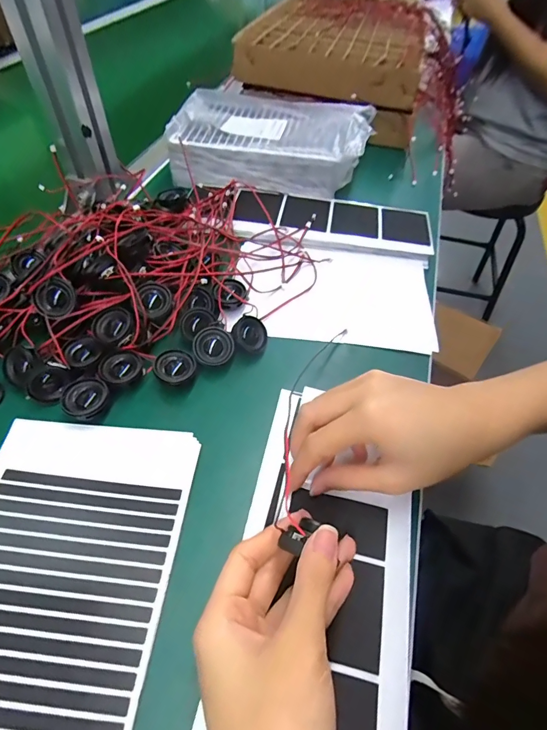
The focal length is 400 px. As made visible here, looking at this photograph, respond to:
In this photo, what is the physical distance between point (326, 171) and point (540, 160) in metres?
0.780

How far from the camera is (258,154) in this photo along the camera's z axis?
428mm

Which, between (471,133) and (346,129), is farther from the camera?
(471,133)

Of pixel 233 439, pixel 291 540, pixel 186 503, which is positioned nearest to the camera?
pixel 291 540

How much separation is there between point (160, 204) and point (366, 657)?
397mm

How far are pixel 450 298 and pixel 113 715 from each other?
133.1cm

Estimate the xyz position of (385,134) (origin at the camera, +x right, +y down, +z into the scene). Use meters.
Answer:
(0.153, -0.314, 0.542)

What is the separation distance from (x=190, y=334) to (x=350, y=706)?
0.250 meters

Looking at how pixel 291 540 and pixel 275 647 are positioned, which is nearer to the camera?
pixel 275 647

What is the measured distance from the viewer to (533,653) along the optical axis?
25.0cm

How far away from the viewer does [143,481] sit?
0.250 metres

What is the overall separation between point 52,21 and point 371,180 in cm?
35.6

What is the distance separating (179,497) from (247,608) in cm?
8.4

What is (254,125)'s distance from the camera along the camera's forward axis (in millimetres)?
478

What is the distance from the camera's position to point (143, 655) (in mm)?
196

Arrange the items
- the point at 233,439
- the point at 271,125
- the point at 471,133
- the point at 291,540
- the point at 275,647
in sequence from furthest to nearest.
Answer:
the point at 471,133 > the point at 271,125 > the point at 233,439 > the point at 291,540 > the point at 275,647

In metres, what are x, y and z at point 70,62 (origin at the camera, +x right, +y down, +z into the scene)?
(-0.173, -0.258, 0.340)

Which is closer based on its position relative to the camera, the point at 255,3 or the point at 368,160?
the point at 368,160

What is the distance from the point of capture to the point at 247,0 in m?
2.043

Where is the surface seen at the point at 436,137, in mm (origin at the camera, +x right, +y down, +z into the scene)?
(234, -326, 571)

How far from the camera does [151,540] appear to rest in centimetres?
22.7

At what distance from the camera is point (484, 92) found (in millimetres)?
851

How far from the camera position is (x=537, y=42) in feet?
2.506
